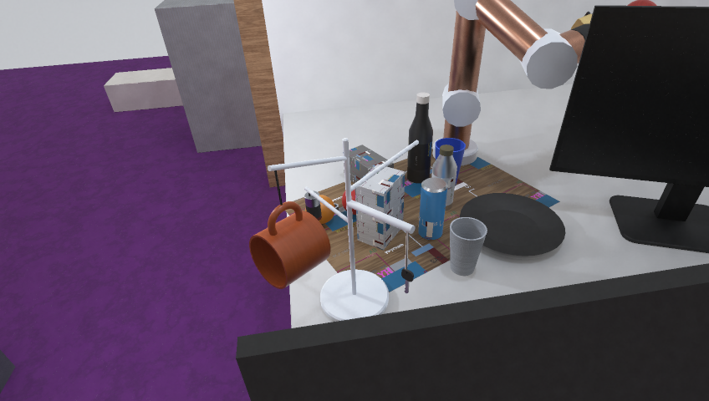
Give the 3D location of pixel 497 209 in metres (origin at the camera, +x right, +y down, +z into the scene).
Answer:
(0.336, 0.021, 0.971)

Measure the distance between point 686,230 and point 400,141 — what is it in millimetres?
734

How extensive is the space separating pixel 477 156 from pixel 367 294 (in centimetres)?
61.2

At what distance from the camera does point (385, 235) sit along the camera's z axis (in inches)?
34.03

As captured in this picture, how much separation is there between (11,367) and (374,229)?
1583 mm

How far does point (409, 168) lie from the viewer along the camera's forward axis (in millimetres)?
1074

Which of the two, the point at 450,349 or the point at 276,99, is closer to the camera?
the point at 450,349

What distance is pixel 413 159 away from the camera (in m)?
1.047

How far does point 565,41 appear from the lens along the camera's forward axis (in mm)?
819

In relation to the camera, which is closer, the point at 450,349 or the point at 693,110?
the point at 450,349

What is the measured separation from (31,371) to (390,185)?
1.613 metres

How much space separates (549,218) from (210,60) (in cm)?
227.1

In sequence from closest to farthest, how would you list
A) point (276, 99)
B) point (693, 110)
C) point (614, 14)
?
point (614, 14) → point (693, 110) → point (276, 99)

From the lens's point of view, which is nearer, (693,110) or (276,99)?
(693,110)

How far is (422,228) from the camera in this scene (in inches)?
34.91

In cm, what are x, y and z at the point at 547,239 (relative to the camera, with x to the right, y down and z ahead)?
(40.8, 8.2, 87.1)

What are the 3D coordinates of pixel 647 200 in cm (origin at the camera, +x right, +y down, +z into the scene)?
(69.0, -0.1, 96.9)

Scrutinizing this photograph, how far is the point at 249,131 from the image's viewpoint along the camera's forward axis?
2838mm

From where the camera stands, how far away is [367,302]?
0.748 metres

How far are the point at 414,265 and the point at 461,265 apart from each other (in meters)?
0.098

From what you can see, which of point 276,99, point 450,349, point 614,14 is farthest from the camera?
point 276,99

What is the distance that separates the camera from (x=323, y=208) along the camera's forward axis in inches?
36.26

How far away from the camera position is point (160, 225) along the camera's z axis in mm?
2220
